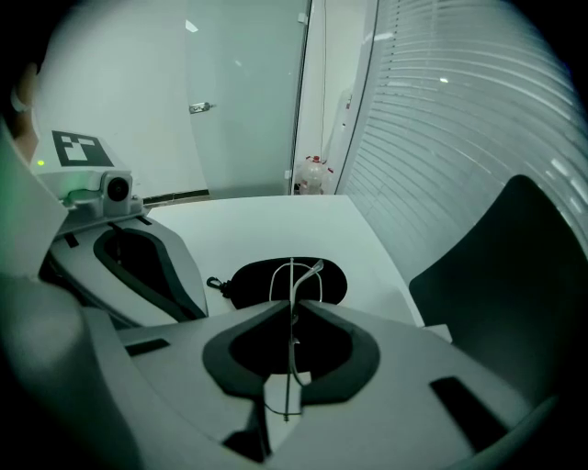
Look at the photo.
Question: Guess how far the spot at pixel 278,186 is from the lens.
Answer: Around 1374 millimeters

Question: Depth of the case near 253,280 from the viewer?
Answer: Around 187 millimeters

